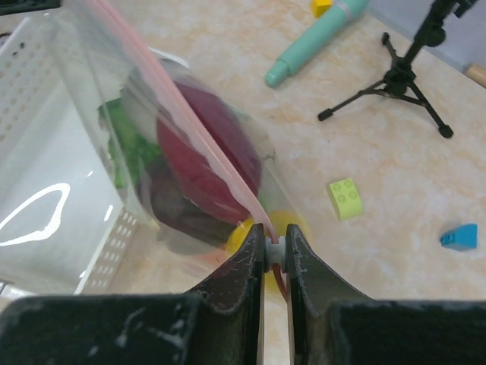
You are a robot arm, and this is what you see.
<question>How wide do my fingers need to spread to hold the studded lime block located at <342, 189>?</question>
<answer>about 36 millimeters</answer>
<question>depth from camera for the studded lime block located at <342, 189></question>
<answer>about 427 millimeters</answer>
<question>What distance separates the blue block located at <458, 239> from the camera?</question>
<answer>about 409 millimeters</answer>
